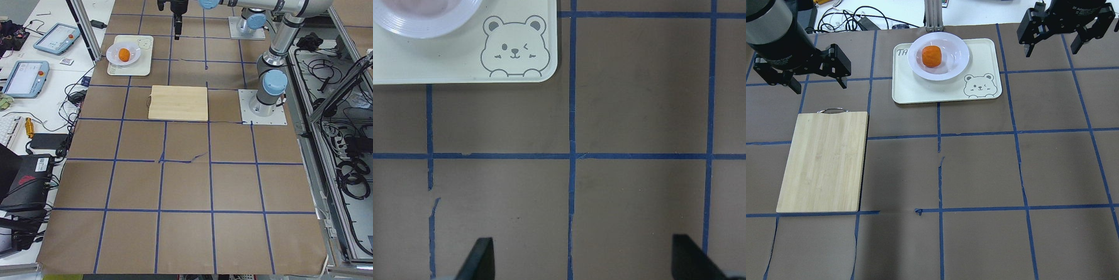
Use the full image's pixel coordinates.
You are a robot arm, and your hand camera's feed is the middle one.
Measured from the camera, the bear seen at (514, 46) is 19in away.
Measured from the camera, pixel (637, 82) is 20in away.
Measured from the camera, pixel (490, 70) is 19in away.
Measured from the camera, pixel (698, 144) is 20in away.
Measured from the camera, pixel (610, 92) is 20in away.
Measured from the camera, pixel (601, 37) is 19in away.
